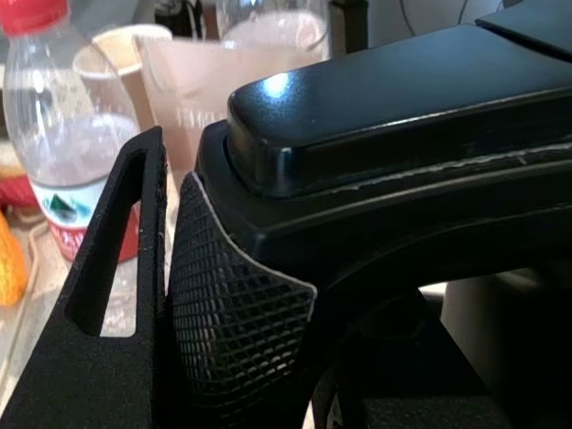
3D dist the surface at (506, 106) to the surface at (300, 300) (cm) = 3.2
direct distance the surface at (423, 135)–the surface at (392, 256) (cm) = 1.4
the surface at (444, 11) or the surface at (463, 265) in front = surface at (463, 265)
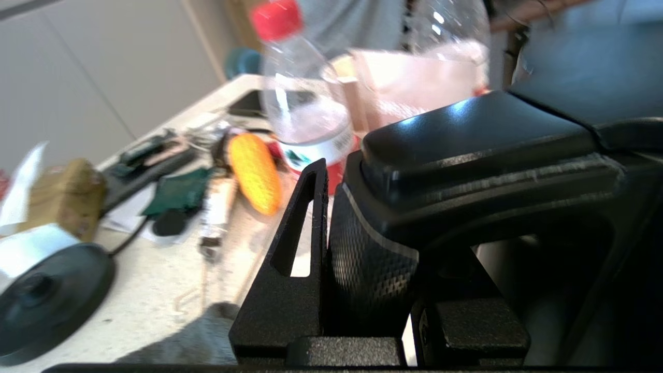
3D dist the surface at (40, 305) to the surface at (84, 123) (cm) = 140.9
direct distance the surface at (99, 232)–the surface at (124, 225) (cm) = 3.8
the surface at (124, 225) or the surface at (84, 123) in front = surface at (124, 225)
